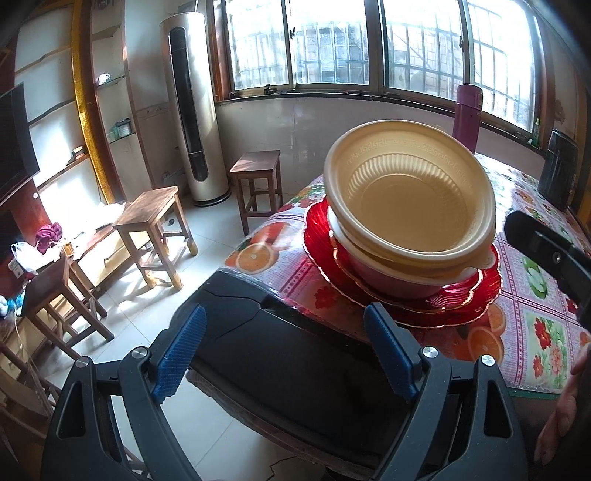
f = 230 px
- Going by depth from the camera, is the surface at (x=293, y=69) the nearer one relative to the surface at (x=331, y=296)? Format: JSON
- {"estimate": false}
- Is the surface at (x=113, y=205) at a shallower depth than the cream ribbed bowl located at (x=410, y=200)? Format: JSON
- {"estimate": false}
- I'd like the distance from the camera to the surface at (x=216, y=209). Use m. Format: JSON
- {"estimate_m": 1.86}
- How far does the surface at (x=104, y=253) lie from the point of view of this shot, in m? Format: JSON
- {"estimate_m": 1.14}
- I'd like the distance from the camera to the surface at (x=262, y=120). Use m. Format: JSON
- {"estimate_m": 1.65}
